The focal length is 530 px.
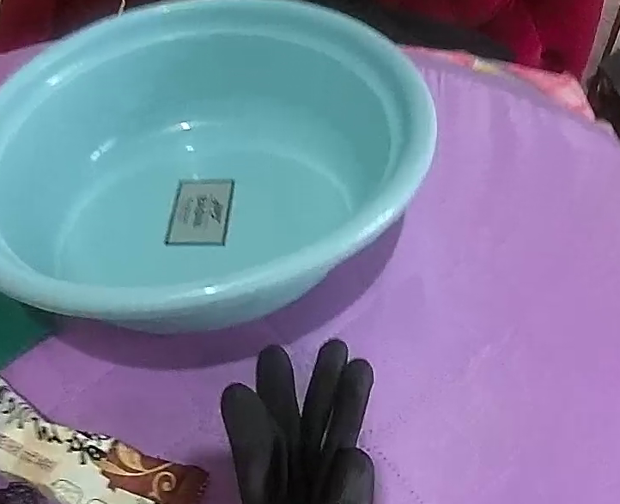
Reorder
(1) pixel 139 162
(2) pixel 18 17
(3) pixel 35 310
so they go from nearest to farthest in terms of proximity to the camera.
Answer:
(3) pixel 35 310 < (1) pixel 139 162 < (2) pixel 18 17

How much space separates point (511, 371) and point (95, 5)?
3.502ft

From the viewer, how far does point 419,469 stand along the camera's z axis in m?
0.24

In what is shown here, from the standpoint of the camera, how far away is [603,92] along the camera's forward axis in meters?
1.15

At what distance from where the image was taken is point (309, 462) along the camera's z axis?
21.8 cm

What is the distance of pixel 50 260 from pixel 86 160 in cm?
8.6

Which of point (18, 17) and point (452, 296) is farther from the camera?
point (18, 17)

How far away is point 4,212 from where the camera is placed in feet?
0.88

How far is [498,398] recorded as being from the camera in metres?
0.27

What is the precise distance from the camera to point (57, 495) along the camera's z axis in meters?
0.21

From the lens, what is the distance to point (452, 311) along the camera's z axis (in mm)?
302

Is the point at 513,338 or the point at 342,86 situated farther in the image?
the point at 342,86

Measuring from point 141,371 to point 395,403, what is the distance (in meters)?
0.14

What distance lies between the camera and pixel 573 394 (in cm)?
26.7

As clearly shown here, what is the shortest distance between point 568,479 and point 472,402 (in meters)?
0.07

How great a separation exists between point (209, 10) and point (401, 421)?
30.8cm

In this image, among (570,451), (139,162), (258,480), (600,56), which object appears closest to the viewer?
(258,480)

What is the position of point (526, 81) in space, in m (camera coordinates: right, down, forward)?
(0.223, -0.192, 0.508)

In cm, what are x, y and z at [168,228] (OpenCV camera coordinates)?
(-9.1, -1.7, 33.7)

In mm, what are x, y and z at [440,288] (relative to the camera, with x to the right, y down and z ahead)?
(79, 20, 312)

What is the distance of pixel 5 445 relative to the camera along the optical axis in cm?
22.2

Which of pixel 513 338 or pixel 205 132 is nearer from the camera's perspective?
pixel 513 338

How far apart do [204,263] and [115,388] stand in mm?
94
